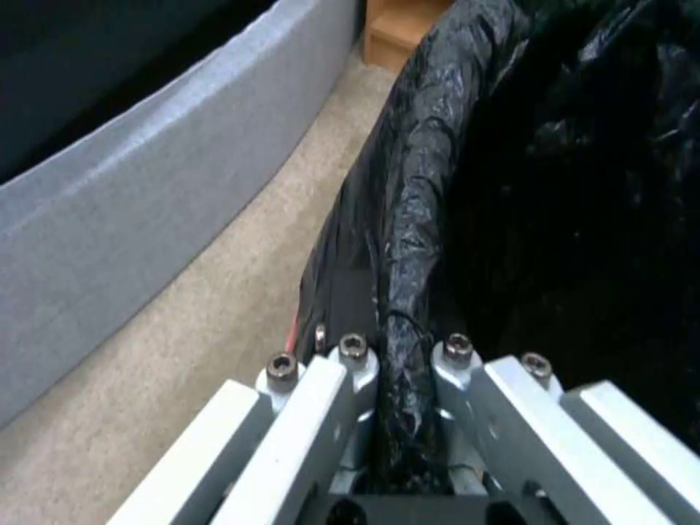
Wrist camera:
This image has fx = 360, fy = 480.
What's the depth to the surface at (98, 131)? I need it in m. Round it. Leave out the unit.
0.39

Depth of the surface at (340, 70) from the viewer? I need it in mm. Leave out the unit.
793

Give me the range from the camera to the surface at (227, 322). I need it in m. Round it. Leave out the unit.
0.49

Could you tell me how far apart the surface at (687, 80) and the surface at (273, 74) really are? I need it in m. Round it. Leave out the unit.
0.50

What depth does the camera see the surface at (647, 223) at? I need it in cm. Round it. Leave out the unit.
19

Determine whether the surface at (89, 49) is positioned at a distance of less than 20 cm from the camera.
No

